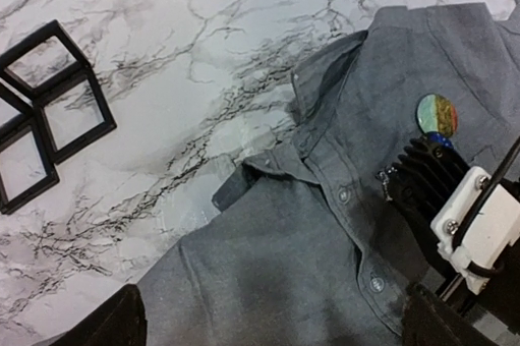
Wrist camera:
The side of the gripper that the garment seen at (288, 287) is on is the right.
The axial distance from the jaws to the garment seen at (288, 287) is 4.1 inches.
